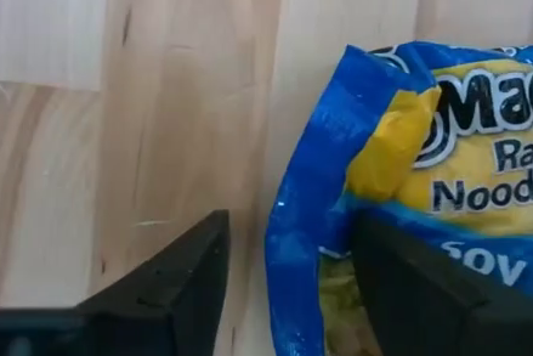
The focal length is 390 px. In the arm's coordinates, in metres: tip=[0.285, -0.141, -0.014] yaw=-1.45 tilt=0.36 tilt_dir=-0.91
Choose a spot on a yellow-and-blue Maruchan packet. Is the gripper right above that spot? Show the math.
Yellow-and-blue Maruchan packet: at (494, 181)
Going straight down, the gripper lands at: (291, 227)
Gap right in the image ≈ 0.037 m
Gap up in the image ≈ 0.017 m
Image right, in the arm's axes = (cos(yaw), sin(yaw)) = (cos(-1.45), sin(-1.45)) = (0.121, -0.993)
Image up, in the arm's axes = (-sin(yaw), cos(yaw)) = (0.993, 0.121)
Move = gap right · image right + gap up · image up = 0.037 · (0.121, -0.993) + 0.017 · (0.993, 0.121) = (0.021, -0.035) m
New position = tip + move = (0.285, -0.141) + (0.021, -0.035) = (0.306, -0.176) m
Length of the move = √(0.021² + (-0.035)²) = 0.041 m
Lined up (within 0.02 m)? 0.041 ≥ 0.02, so no
